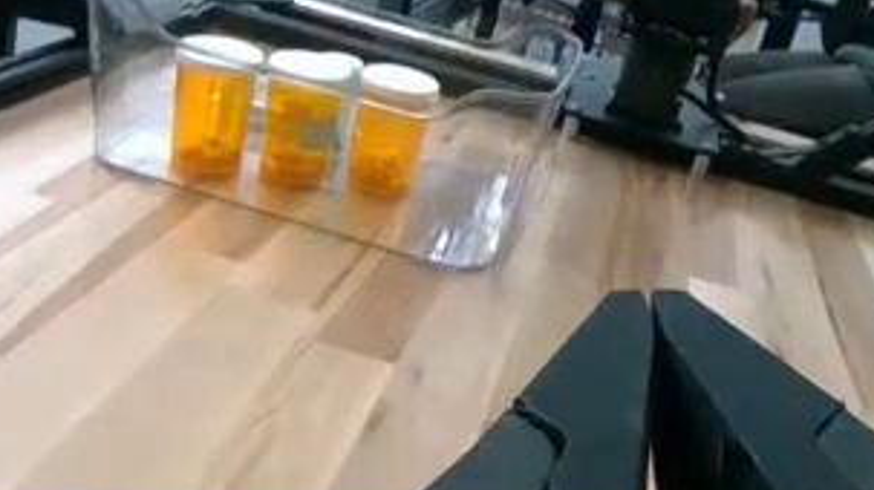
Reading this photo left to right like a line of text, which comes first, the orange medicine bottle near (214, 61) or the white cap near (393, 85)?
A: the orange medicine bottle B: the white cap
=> A: the orange medicine bottle
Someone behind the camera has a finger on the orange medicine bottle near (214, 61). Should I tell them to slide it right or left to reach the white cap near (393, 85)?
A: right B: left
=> A: right
